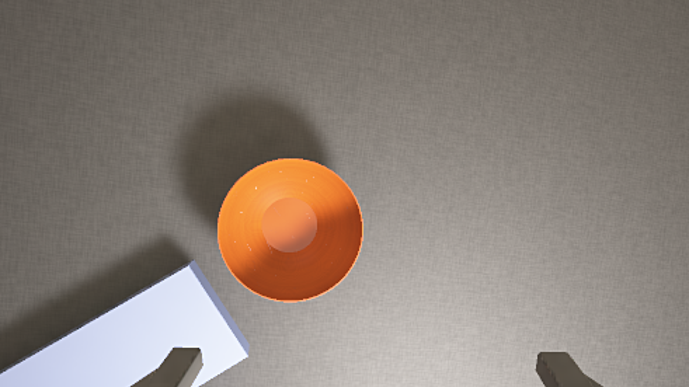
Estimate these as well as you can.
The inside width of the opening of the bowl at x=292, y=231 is 5.8 inches.
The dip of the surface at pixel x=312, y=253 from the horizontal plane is 39°.
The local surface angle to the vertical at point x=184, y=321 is 90°.
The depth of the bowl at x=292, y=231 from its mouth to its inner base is 2.5 inches.
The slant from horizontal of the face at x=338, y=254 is 56°.
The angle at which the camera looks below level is 80°.
